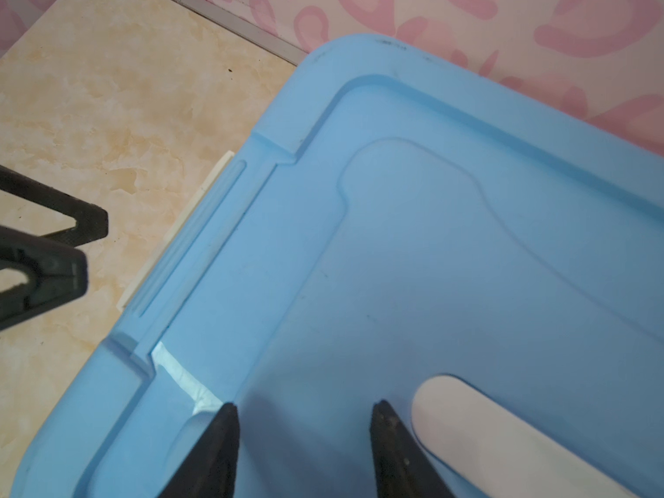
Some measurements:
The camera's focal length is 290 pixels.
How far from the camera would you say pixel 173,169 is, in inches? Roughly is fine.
12 inches

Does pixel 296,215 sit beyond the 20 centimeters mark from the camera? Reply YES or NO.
NO

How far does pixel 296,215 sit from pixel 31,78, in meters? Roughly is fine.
0.48 meters

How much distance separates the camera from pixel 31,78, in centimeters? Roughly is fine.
34 centimeters

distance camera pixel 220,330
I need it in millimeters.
106 millimeters

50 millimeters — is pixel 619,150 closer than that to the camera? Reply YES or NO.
NO

